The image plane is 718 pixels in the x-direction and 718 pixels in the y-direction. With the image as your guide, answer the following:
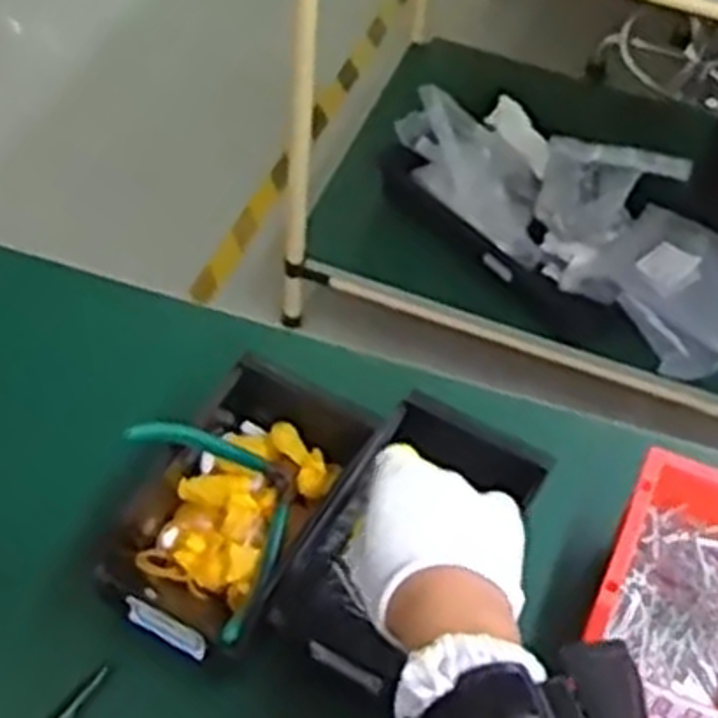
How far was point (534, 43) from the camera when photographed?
257.6 cm

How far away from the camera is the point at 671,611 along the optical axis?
0.709 meters

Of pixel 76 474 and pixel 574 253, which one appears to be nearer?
pixel 76 474

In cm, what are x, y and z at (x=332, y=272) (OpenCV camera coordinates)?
(-4.3, -14.0, 188.1)

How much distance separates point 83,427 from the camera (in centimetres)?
88.9

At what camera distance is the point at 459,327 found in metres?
1.877

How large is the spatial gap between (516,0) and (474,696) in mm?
2332

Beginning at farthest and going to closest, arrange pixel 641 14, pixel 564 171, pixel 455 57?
pixel 641 14
pixel 455 57
pixel 564 171

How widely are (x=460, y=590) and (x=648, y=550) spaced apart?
0.666ft

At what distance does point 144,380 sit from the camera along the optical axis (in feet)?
2.968

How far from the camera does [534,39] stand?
8.450ft

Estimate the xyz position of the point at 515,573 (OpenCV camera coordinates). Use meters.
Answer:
(0.083, 0.114, 0.617)

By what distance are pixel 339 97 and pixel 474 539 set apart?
196.7cm

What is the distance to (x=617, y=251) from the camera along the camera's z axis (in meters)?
1.828

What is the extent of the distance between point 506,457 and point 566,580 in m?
0.100

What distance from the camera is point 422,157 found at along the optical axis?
1899mm

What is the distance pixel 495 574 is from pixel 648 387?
1.284 metres

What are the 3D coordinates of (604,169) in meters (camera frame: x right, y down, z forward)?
(0.371, -0.286, 1.749)

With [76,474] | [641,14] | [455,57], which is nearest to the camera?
[76,474]

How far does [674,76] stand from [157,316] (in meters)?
1.871

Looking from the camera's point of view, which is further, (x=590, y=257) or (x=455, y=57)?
(x=455, y=57)

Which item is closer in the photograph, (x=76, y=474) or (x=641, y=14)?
(x=76, y=474)

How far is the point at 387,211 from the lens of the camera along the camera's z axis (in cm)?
190.9
